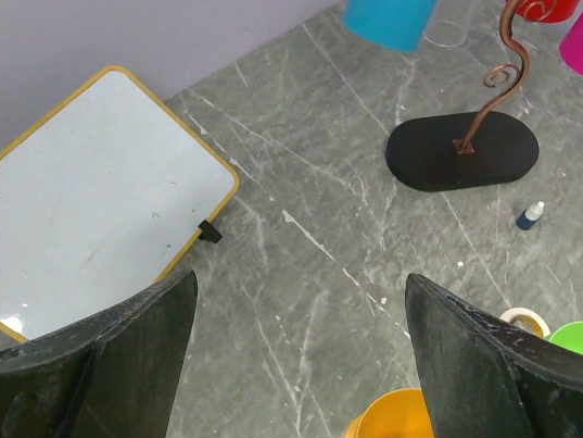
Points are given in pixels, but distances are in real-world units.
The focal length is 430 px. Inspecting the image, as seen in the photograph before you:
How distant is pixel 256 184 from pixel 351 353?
0.848 ft

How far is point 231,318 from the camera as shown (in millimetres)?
500

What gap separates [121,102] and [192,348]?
0.982ft

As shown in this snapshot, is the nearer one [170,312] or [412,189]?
[170,312]

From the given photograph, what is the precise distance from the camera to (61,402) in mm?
72

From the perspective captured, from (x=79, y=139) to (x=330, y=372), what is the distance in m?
0.38

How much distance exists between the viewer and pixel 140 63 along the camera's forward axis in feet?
1.97

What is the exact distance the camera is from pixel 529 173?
595 mm

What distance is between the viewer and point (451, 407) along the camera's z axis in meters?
0.10

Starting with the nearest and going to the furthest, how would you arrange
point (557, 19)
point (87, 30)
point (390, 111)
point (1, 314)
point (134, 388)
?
point (134, 388) → point (1, 314) → point (557, 19) → point (87, 30) → point (390, 111)

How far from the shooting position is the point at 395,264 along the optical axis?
0.53 metres

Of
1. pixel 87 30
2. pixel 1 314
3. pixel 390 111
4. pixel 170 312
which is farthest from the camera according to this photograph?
pixel 390 111

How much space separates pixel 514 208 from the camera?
56.7cm

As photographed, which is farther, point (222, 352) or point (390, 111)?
point (390, 111)

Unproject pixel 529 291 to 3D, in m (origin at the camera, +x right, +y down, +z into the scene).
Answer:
(0.292, 0.089, 0.509)

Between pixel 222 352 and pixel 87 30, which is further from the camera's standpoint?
pixel 87 30

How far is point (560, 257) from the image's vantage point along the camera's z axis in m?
0.53

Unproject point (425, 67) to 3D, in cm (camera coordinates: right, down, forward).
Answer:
(22.2, -25.0, 70.2)

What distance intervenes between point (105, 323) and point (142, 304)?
14mm

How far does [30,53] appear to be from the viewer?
1.629 feet

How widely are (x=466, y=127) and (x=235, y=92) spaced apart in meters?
0.36

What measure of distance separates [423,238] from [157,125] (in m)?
0.36

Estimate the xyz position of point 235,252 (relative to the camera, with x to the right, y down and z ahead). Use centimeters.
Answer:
(-7.1, 4.3, 54.2)
